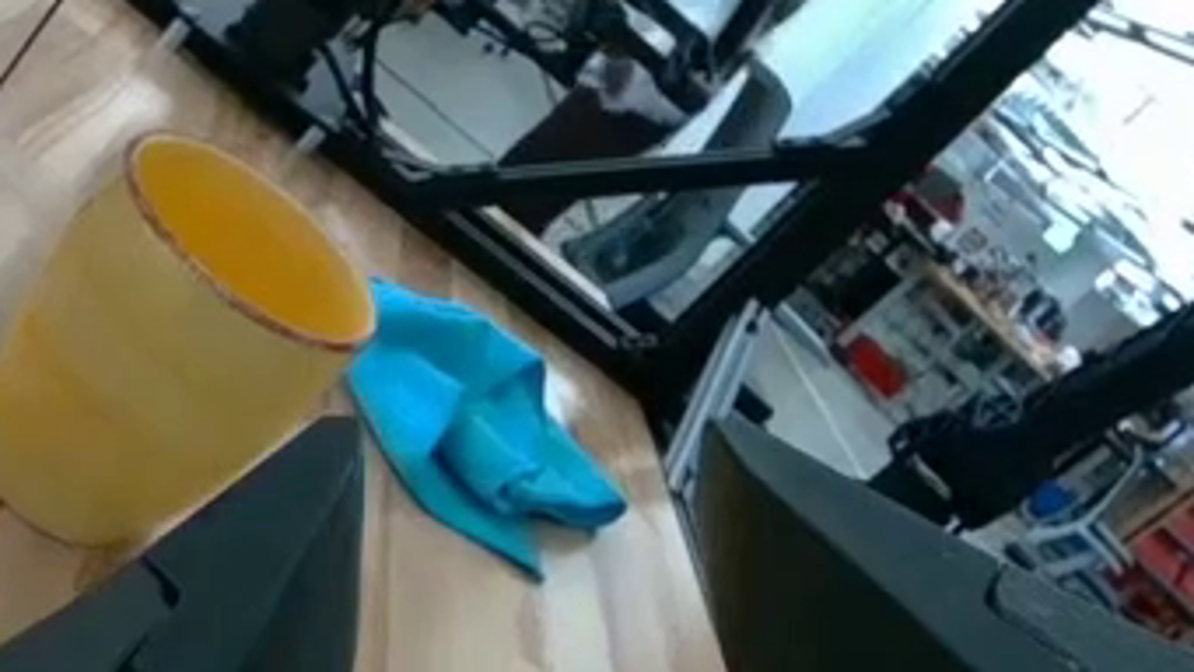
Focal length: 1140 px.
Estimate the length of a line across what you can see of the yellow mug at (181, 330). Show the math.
Real span ≈ 12.4 cm
Endpoints: (35, 526), (285, 193)
Span in pixels = √((285 - 35)² + (526 - 193)²) = 416 px
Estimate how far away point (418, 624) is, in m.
0.428
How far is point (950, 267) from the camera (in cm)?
408.5
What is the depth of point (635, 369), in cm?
84.0
